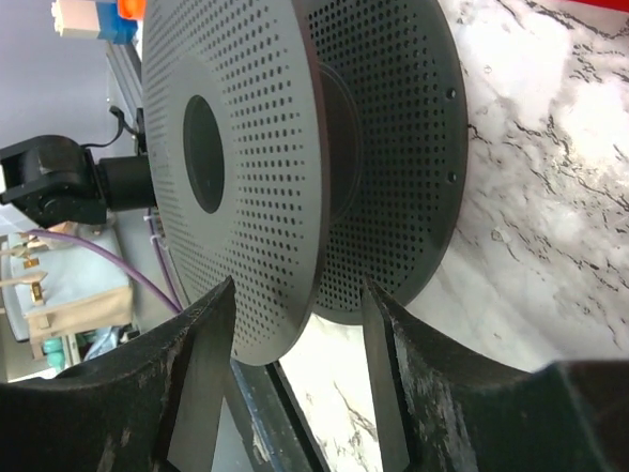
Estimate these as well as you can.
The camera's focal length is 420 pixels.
black perforated spool (x, y): (249, 137)
farther of the point at (503, 158) and the point at (276, 350): point at (276, 350)
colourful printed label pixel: can't see any colourful printed label
